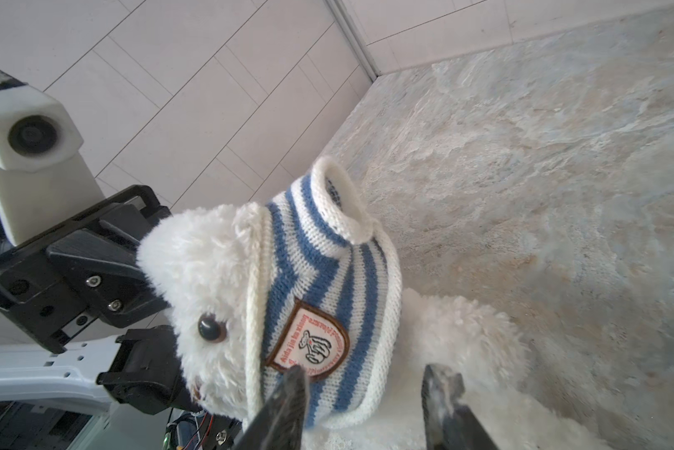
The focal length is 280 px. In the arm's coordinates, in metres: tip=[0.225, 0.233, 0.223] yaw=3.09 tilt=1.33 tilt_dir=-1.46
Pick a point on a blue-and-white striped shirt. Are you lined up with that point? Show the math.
Blue-and-white striped shirt: at (319, 263)
Spot straight below the gripper: below the picture
Offset right in the picture ~ -0.008 m
Offset up in the picture ~ 0.042 m
Picture right, in the arm's axes = (cos(yaw), sin(yaw)) = (cos(3.09), sin(3.09)) = (-0.999, 0.052)
Picture up, in the arm's axes = (-sin(yaw), cos(yaw)) = (-0.052, -0.999)
Move = offset right * picture right + offset up * picture up = -0.008 * (-0.999, 0.052) + 0.042 * (-0.052, -0.999) = (0.006, -0.042) m
New position = tip + move = (0.225, 0.233) + (0.006, -0.042) = (0.231, 0.191) m
Length of the move = sqrt(0.006**2 + (-0.042)**2) = 0.042 m
Lined up (within 0.02 m)? 0.042 >= 0.02, so no
